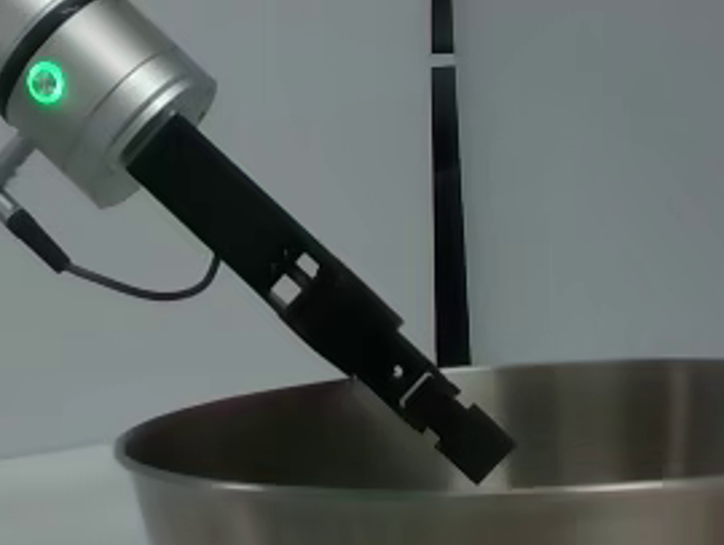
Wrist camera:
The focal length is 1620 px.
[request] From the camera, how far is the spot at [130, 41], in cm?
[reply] 51.8 centimeters.
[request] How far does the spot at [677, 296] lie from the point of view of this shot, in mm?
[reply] 894 millimeters.
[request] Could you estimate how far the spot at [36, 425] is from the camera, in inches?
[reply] 36.0 inches.
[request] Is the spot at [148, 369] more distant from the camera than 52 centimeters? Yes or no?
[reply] Yes.
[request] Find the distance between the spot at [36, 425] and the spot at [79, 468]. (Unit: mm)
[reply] 52 millimeters.
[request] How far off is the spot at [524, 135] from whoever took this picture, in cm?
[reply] 98.4 centimeters.
